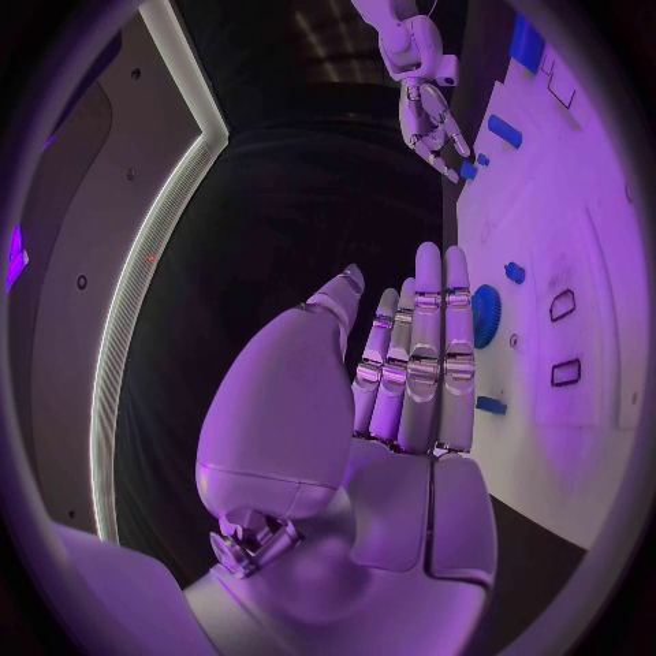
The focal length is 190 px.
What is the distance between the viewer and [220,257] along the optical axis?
0.811 m

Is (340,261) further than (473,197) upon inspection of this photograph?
Yes

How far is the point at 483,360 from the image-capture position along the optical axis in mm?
170

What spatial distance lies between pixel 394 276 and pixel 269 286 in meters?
0.483

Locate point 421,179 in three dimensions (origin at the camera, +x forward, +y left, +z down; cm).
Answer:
(69.5, -41.8, -55.6)

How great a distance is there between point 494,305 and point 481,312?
0.016m

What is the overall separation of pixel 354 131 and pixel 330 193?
0.439 meters

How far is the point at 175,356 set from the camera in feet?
2.480

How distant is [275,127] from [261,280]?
3.357 ft

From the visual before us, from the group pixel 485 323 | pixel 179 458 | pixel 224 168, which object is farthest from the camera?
pixel 224 168

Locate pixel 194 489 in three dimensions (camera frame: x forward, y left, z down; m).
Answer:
(0.594, 0.639, 0.603)

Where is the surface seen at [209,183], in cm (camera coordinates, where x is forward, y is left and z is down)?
(100.2, 87.7, -83.6)

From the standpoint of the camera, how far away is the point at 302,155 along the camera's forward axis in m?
0.847

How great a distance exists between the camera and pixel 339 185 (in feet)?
2.480

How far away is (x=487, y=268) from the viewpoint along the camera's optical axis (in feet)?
0.610

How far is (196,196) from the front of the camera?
1012 millimetres

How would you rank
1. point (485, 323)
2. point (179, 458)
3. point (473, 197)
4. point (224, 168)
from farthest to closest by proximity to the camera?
point (224, 168)
point (179, 458)
point (473, 197)
point (485, 323)

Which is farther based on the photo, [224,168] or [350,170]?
[224,168]

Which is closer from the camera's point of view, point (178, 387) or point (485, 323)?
point (485, 323)

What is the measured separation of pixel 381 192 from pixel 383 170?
126mm

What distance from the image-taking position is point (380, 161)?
74.8 cm

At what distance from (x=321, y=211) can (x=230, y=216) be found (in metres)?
0.536

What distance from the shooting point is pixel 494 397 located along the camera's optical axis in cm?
13.8
